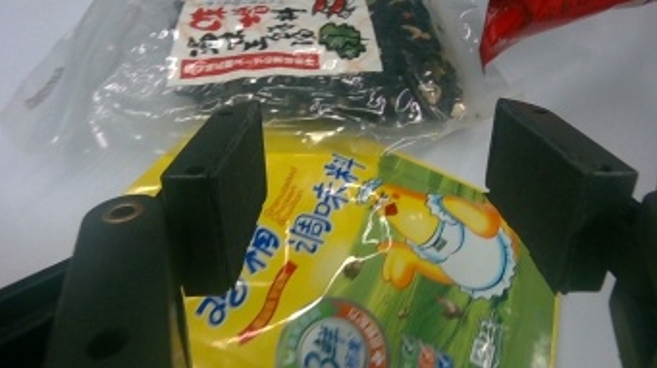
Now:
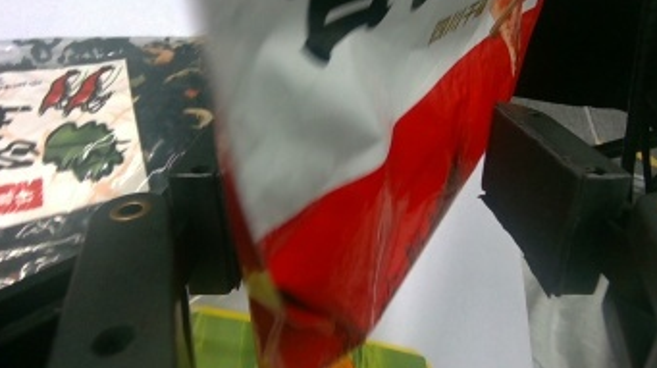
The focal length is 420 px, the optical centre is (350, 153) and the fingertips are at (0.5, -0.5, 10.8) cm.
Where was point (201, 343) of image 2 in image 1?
[400, 174]
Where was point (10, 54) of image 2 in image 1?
out of view
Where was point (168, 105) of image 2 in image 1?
[392, 20]
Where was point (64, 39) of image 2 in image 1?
out of view
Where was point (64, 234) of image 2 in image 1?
[332, 87]
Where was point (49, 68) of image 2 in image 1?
out of view
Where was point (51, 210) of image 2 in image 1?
[324, 72]
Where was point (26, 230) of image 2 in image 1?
[312, 80]
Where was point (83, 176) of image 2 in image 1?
[343, 55]
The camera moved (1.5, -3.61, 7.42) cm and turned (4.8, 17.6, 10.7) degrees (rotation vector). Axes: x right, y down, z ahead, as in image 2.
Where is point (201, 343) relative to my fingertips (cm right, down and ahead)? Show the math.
Match in image 1: (400, 174)
Lens distortion: small
With the camera's turn undone = (400, 174) rotated by (-4.8, -17.6, -10.7) degrees = (277, 212)
Shift in y = 212 - 343 = -131 px
Pixels from centre = 212 - 153 = 59 px
Depth = (focal length * move down - pixels from centre * move ahead) / shift = (420 * (-3.61) - 59 * 7.42) / (-131) = (-1516.2 - 437.78) / (-131) = -1953.98 / (-131) = 14.9 cm
Right of the camera = (x - centre x) * depth / focal length = (201 - 350) * 14.9 / 420 = -5.3 cm
Down from the camera = (y - centre y) * depth / focal length = (343 - 153) * 14.9 / 420 = 6.7 cm
From the fingertips = (right, down, depth) - fingertips = (-5.3, 6.7, 14.9) - (0.5, -0.5, 10.8) = (-5.8, 7.2, 4.1) cm
Between the fingers? no
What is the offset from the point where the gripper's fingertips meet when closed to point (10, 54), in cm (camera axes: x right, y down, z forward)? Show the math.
Match in image 1: out of view, so can't triangulate
Depth ≈ 21.7 cm
Right of the camera ≈ -17.8 cm
Down from the camera ≈ -5.1 cm
From the fingertips = (right, down, depth) - fingertips = (-17.8, -5.1, 21.7) - (0.5, -0.5, 10.8) = (-18.3, -4.6, 10.9) cm
Between the fingers? no
